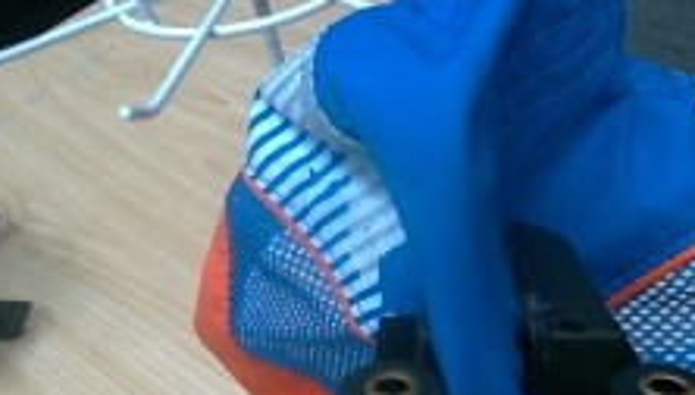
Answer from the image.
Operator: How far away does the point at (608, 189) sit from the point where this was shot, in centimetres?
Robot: ~11.8 centimetres.
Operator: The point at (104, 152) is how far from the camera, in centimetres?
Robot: ~53.3 centimetres.
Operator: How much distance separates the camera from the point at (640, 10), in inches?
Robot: ~65.7 inches.
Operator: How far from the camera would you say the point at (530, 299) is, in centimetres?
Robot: ~8.4 centimetres.
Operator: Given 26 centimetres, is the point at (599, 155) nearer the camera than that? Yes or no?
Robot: Yes.
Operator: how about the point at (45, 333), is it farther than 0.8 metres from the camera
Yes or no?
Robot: No.
